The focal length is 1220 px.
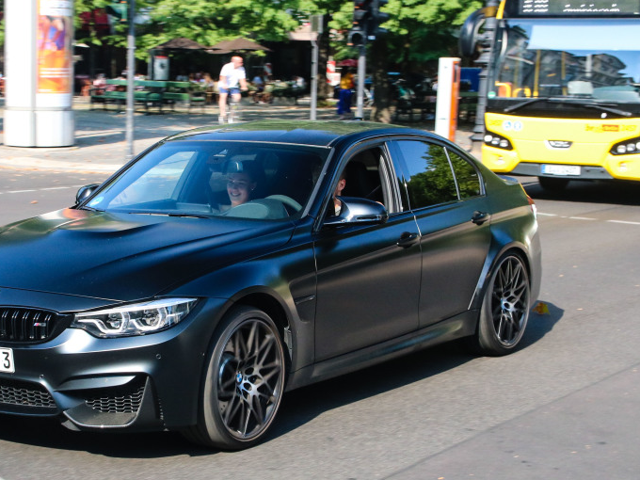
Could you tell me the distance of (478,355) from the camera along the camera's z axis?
804 cm

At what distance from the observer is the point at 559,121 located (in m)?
17.9

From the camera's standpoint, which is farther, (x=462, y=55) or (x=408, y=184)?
(x=462, y=55)

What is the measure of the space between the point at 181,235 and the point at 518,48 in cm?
1328

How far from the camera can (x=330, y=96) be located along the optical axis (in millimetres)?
52101

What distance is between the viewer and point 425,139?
25.1 feet

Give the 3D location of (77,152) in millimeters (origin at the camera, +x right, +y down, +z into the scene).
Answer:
(-5004, -1803, 24998)

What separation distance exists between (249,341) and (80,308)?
879 millimetres

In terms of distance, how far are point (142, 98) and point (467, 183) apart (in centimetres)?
3411

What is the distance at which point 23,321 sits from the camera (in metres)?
5.31

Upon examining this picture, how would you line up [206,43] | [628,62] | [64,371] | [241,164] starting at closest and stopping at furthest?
[64,371]
[241,164]
[628,62]
[206,43]

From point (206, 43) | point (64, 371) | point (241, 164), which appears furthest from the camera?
point (206, 43)

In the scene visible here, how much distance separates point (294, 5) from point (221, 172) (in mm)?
25194

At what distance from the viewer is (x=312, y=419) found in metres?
6.42

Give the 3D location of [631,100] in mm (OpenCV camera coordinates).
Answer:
(4307, -1942, 17479)

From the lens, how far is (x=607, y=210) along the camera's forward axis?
684 inches

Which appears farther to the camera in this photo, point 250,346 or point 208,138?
point 208,138

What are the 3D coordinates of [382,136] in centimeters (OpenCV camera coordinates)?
(36, -60, 715)

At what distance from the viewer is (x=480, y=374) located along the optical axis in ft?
24.9

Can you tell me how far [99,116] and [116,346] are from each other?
33.8 metres

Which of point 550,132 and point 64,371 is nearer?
point 64,371

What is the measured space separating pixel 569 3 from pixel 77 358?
46.4 ft

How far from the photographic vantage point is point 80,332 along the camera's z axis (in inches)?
206
